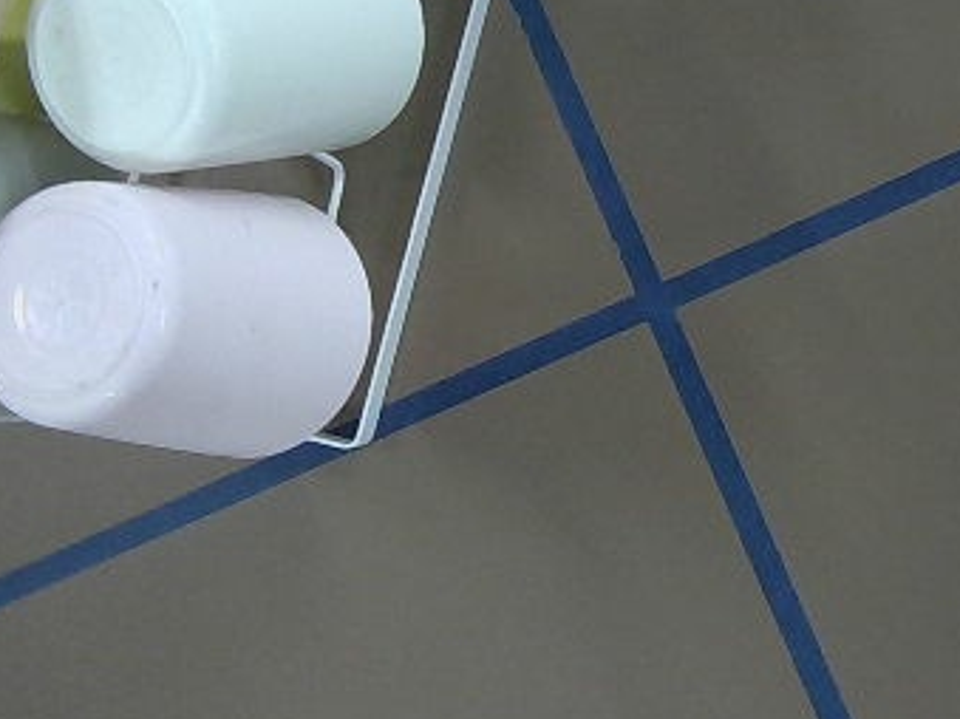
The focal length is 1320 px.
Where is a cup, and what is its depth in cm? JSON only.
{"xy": [250, 29], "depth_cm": 31.7}
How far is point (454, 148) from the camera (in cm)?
46.4
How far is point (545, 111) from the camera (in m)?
0.462
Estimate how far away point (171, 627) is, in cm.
45.4
